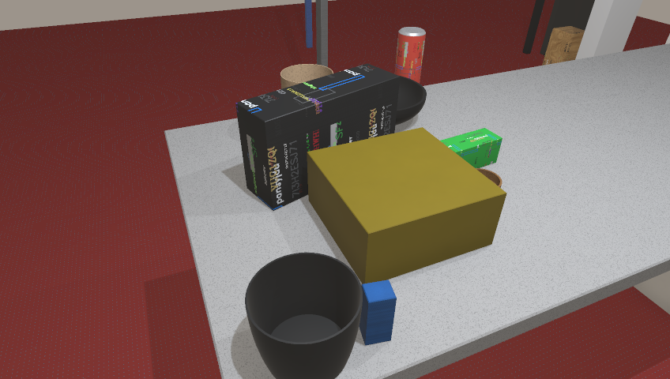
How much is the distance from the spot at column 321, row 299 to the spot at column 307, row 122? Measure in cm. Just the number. 23
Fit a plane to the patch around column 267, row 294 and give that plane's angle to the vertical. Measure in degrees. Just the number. 6
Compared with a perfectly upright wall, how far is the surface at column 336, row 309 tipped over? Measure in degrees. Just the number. 10
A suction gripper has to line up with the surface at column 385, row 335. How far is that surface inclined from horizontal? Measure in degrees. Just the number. 90
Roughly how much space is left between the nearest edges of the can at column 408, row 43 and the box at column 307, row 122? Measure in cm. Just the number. 20
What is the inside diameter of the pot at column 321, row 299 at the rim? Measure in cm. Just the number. 10
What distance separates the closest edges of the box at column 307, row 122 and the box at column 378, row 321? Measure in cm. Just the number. 22
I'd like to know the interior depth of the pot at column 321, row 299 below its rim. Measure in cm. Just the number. 8
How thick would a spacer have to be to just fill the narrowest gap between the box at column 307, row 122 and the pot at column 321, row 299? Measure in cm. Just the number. 17
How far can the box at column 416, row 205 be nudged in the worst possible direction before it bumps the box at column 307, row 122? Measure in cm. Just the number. 1
